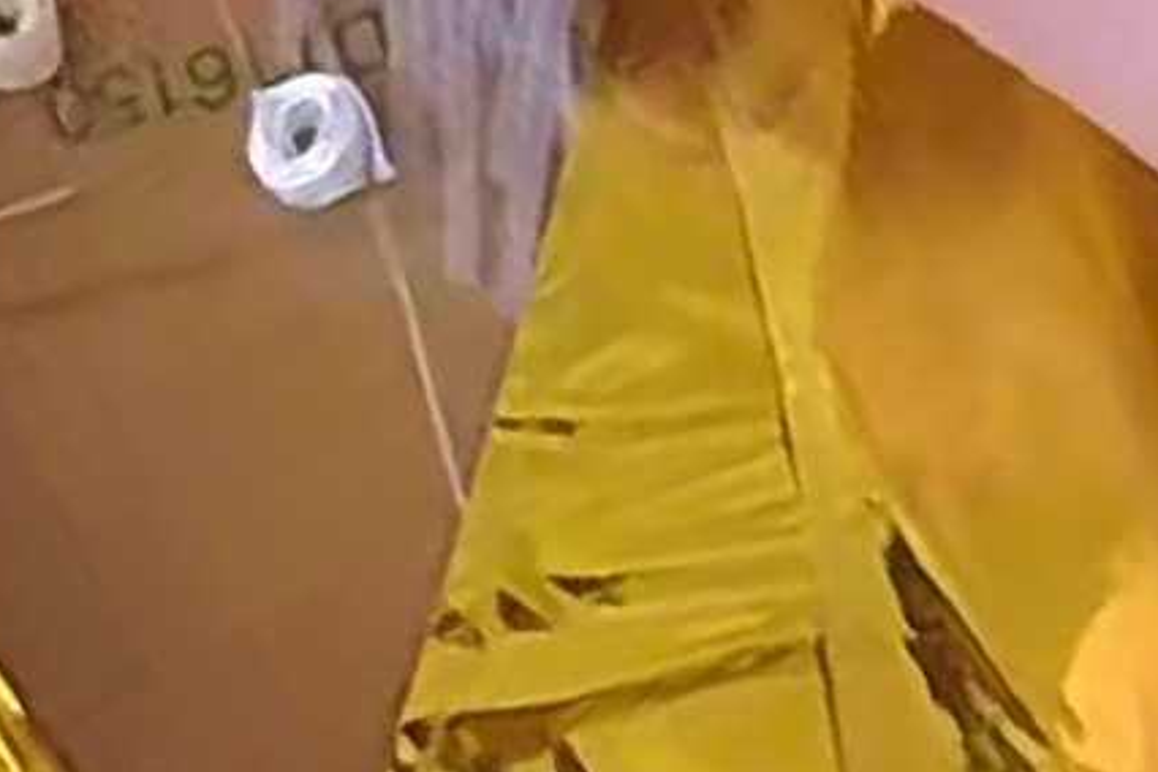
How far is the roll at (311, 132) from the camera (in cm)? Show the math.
Edges: (284, 77), (337, 208)
Real size ≈ 2.5 cm
Apparent size = √((337 − 284)² + (208 − 77)²) = 141 px
Focal length ≈ 2020 px
Distance from the camera = focal length × real size / apparent size = 2020 × 2.5 / 141 = 35.8 cm
